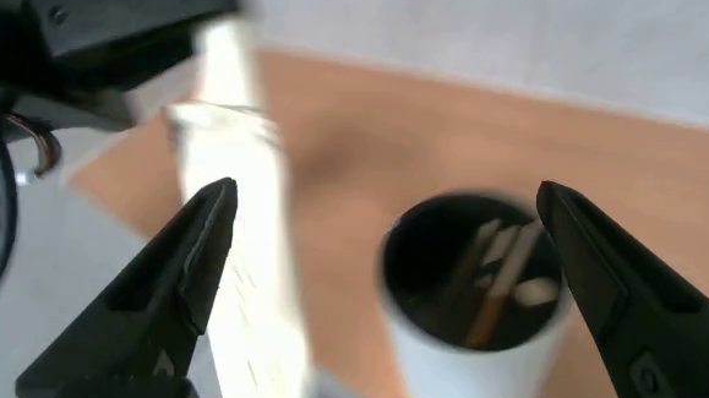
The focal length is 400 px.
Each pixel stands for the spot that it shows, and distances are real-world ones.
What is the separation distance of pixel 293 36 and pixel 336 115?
0.987 feet

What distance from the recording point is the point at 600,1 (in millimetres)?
576

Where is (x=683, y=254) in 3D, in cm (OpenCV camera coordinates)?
(42.3, 7.1, 50.0)

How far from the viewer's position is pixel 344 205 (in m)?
0.687

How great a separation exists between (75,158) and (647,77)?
3.653 ft

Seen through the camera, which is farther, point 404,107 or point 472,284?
point 404,107

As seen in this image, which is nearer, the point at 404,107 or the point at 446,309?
the point at 446,309

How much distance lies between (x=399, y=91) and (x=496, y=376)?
27.18 inches

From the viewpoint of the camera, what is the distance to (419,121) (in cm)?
80.8

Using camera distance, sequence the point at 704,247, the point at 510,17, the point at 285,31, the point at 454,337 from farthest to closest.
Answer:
the point at 285,31 > the point at 510,17 > the point at 704,247 > the point at 454,337

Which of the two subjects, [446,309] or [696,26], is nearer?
[446,309]

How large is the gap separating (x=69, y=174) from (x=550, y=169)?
0.984 metres

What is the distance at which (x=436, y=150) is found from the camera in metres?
0.739

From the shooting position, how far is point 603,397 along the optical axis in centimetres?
41.0

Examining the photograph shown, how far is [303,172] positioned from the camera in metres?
0.777

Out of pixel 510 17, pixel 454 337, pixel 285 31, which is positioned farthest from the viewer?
pixel 285 31

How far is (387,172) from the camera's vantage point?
0.726 meters

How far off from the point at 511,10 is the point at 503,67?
10.9 cm

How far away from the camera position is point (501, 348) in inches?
10.98

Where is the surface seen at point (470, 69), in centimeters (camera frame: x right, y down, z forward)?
(23.0, -25.7, 78.6)

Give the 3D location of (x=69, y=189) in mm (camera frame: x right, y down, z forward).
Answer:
(-625, -21, 875)

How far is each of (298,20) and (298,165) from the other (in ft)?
1.373

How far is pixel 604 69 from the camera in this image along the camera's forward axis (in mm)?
635
